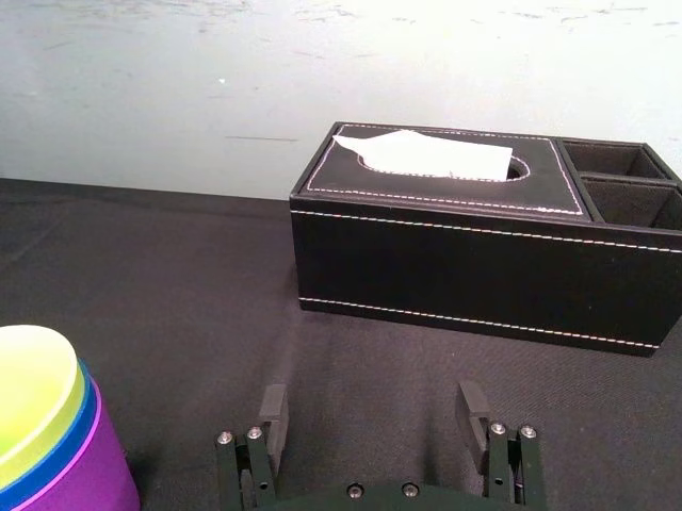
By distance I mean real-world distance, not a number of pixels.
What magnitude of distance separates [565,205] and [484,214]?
0.163 feet

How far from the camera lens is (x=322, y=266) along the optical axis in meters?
0.280

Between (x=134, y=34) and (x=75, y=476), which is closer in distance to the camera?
(x=75, y=476)

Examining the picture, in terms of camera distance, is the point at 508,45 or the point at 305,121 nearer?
the point at 508,45

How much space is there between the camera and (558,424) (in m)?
0.236

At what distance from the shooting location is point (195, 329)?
29.6 centimetres

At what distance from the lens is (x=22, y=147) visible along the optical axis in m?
0.778

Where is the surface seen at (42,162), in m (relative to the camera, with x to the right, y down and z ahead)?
(-0.577, -0.190, 0.790)

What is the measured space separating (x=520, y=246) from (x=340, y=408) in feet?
0.462

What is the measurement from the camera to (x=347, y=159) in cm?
28.8

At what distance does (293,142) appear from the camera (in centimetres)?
67.0

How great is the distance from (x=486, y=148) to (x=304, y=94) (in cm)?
42.2

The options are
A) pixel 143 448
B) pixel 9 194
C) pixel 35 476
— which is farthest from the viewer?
pixel 9 194

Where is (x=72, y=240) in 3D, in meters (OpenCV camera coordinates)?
(-0.250, -0.020, 0.383)

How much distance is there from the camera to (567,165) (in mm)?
280

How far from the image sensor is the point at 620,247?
0.227 metres

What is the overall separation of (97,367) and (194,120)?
20.20 inches

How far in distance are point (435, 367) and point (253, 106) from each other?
527 millimetres

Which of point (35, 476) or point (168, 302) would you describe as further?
point (168, 302)

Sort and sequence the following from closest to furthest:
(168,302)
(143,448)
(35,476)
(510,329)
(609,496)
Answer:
(35,476), (609,496), (143,448), (510,329), (168,302)

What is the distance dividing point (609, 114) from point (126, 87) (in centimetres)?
71.8

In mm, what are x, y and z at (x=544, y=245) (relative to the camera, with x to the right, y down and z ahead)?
(112, -10, 236)

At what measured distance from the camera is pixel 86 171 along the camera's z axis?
30.89 inches
